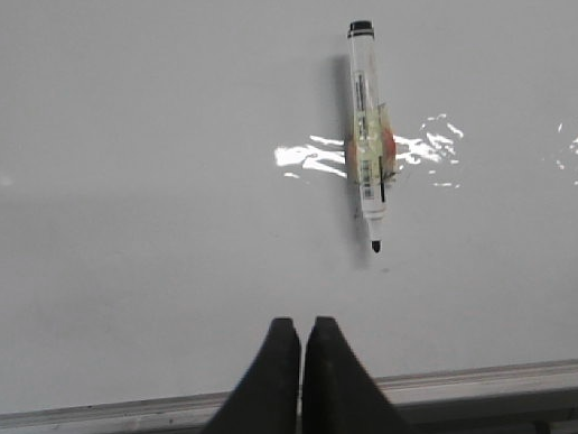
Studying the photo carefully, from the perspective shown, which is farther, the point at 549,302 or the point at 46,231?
the point at 549,302

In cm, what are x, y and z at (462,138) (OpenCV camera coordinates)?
(10.9, -5.0, 34.6)

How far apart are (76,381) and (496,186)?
0.932 ft

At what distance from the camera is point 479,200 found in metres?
0.35

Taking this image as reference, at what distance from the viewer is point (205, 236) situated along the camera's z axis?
0.34 m

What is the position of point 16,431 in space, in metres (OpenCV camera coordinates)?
(-0.159, 0.125, 0.334)

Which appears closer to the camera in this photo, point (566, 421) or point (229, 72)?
point (229, 72)

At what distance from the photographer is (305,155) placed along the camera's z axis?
0.34 m

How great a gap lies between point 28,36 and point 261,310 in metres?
0.21

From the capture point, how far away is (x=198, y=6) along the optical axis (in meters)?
0.33

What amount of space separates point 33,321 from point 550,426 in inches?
15.73

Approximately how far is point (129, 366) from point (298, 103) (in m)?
0.19

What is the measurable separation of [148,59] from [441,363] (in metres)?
0.26

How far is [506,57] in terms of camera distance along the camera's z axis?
1.130ft

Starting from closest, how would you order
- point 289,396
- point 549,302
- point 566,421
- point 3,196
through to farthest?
point 289,396 → point 3,196 → point 549,302 → point 566,421

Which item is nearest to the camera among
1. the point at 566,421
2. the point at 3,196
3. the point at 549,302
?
the point at 3,196

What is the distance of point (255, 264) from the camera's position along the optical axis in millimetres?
341

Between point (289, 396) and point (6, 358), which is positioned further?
point (6, 358)

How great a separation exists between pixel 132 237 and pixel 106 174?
4.0cm

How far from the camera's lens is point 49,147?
12.88 inches

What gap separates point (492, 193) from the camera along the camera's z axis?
1.148 ft

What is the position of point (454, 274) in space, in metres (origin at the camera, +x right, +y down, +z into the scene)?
(0.105, 0.036, 0.351)

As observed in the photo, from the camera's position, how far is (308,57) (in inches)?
13.19
